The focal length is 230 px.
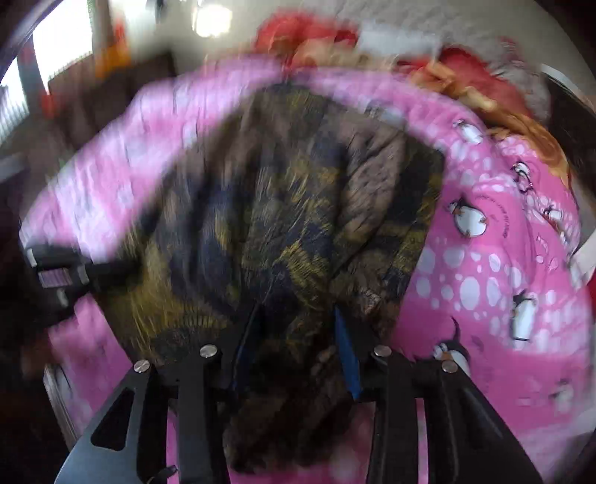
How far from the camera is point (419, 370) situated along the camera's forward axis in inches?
2.67

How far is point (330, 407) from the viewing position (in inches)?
3.89

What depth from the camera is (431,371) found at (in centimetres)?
6.6

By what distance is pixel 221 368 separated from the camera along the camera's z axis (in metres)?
0.070

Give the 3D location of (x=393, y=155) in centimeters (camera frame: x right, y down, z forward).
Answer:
(6.7, -6.6, 14.2)

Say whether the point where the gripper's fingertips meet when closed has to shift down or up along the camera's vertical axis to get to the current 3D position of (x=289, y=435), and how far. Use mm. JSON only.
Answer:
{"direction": "down", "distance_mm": 60}

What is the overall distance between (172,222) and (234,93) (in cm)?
24.9

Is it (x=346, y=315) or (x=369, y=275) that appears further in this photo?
(x=369, y=275)

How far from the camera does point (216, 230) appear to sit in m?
0.136

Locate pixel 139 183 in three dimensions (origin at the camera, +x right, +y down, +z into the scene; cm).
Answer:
(-20.1, -8.4, 23.0)

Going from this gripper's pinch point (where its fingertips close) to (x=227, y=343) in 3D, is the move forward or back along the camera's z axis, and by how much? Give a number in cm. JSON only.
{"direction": "back", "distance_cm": 4.8}

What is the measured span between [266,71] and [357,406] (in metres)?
0.476

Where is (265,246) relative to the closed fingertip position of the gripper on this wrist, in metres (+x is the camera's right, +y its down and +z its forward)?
(-0.020, -0.039, 0.001)

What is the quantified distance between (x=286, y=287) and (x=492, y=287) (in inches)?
5.92

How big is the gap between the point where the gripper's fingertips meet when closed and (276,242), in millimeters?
43

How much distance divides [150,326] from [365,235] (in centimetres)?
14.9

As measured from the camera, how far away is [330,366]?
0.358 feet

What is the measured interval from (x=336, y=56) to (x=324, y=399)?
45.4 centimetres

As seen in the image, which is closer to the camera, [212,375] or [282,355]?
[212,375]

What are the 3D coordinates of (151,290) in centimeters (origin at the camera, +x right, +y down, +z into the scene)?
(-10.1, 2.8, 13.2)

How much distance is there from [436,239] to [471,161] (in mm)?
118

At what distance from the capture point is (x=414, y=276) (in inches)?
5.78

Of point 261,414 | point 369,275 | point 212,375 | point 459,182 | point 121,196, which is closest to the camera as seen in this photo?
point 212,375

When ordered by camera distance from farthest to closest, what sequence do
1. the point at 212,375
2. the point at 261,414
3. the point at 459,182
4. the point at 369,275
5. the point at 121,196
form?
the point at 121,196 → the point at 459,182 → the point at 369,275 → the point at 261,414 → the point at 212,375

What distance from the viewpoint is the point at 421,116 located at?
8.13 inches

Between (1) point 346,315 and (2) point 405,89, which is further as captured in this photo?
(2) point 405,89

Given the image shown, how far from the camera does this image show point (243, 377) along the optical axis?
7.4 centimetres
